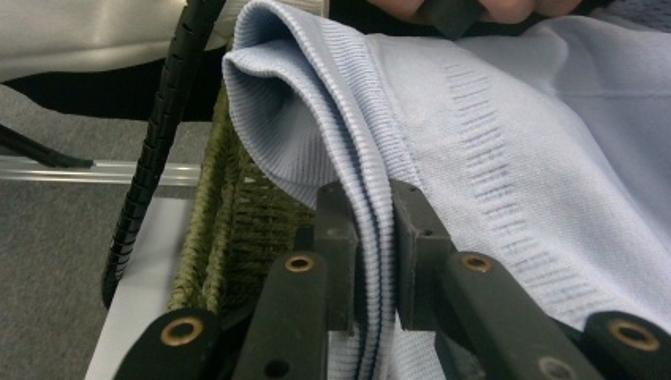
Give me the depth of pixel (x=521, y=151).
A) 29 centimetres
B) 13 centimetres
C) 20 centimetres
B
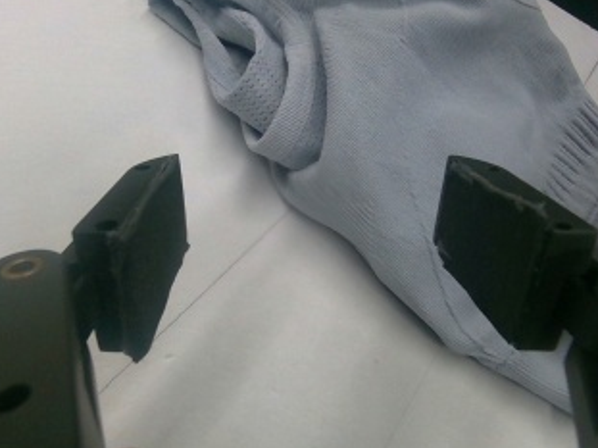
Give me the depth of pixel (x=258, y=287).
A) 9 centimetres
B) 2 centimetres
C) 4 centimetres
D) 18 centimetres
D
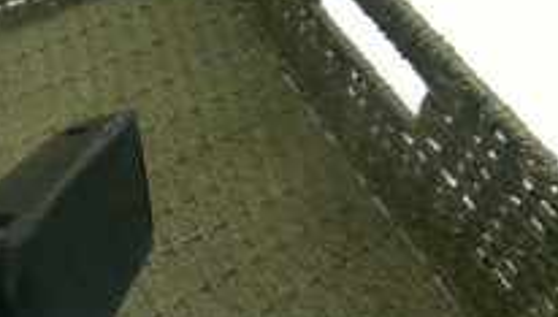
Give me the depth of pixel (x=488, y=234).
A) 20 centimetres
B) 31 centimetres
A
